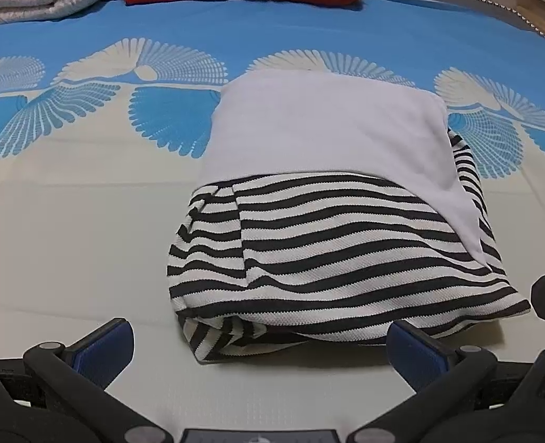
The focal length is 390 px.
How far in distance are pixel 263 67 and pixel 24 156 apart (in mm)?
364

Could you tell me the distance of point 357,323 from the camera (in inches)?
9.01

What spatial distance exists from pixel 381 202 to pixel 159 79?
0.388 metres

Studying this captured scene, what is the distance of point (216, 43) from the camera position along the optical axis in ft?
2.014

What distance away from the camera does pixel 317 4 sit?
2.678ft

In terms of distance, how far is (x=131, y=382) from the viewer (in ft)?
0.784

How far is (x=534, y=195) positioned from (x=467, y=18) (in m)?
0.800

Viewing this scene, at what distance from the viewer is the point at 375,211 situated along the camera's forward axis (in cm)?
26.9

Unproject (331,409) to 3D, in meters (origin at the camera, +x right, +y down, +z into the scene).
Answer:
(0.040, 0.126, 0.240)

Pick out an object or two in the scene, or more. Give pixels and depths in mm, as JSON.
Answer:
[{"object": "striped garment", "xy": [326, 260], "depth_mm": 242}, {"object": "bedsheet", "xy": [10, 245], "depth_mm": 302}]

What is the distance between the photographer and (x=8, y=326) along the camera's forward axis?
251mm

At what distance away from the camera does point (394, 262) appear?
0.798ft

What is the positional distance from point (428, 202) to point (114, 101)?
40.3cm

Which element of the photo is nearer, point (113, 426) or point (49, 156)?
point (113, 426)

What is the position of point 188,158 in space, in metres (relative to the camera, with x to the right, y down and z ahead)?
(-0.088, -0.066, 0.400)

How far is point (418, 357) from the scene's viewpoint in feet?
0.364

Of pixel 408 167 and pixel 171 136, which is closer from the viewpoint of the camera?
pixel 408 167

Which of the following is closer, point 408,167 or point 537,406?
point 537,406
